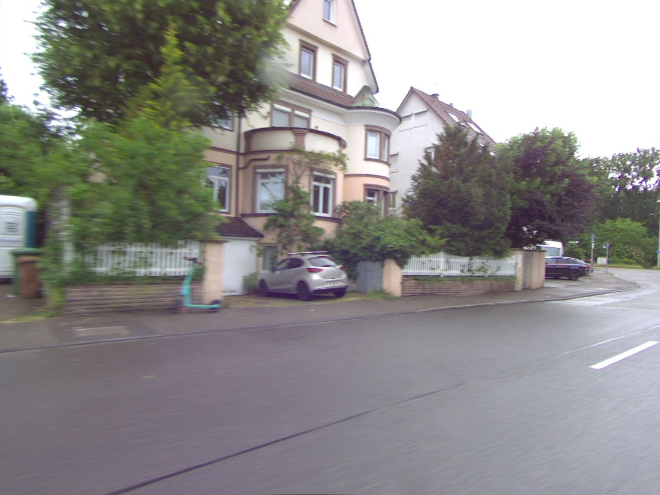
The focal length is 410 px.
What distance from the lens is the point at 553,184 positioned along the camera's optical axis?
17864mm

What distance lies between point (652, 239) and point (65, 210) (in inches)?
3702

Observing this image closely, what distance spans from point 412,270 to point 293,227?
17.4 ft

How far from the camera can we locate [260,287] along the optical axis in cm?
1507

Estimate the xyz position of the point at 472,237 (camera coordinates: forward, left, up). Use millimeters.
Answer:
(16181, -5576, 372)

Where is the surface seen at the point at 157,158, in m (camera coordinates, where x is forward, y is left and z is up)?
(8.60, 3.73, 1.85)

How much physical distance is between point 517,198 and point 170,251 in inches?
582

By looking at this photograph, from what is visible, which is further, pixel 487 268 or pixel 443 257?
pixel 487 268

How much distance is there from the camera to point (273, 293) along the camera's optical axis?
1411 centimetres

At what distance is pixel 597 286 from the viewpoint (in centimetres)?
1928

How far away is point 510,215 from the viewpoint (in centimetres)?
1906

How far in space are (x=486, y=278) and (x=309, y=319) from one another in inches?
416

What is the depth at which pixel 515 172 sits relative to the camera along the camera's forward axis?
18443 millimetres

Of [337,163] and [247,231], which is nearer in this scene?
[247,231]

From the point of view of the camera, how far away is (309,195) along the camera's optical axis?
1767 centimetres

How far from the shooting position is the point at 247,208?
1746 centimetres

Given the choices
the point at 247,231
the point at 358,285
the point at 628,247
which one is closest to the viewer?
the point at 358,285

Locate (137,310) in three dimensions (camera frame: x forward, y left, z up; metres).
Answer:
(8.33, 4.04, -1.28)

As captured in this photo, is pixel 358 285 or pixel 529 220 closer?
pixel 358 285

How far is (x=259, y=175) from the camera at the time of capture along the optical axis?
687 inches

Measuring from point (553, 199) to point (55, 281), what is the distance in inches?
747

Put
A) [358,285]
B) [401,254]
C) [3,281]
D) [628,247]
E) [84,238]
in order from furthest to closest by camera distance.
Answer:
[628,247]
[358,285]
[401,254]
[3,281]
[84,238]

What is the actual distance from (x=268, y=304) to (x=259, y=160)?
8.65 m
